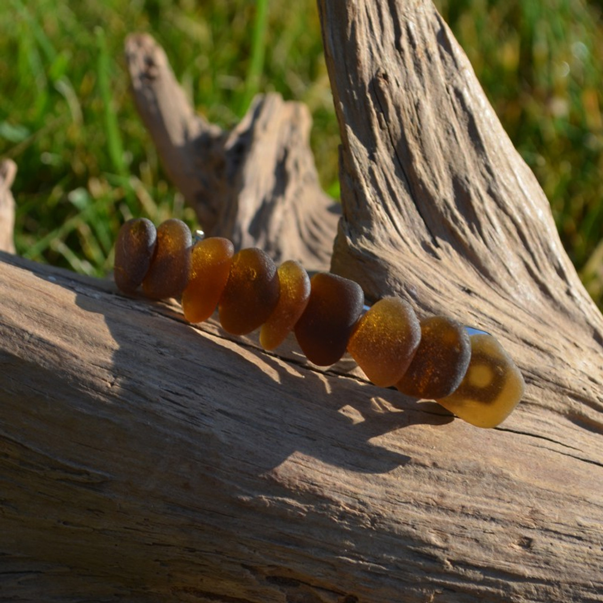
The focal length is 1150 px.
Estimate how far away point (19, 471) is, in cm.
21.8
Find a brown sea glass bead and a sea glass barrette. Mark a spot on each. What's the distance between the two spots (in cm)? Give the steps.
Brown sea glass bead: at (486, 385), depth ≈ 22.0 cm
Sea glass barrette: at (322, 318), depth ≈ 22.6 cm
Offset across the image ≈ 3.4 cm
Depth offset = 22.6 − 22.0 = 0.6 cm
Straight-line distance = √(offset across the image² + depth offset²) = √(3.4² + 0.6²) = 3.5 cm
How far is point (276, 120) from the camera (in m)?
0.335
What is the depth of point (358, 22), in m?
0.252
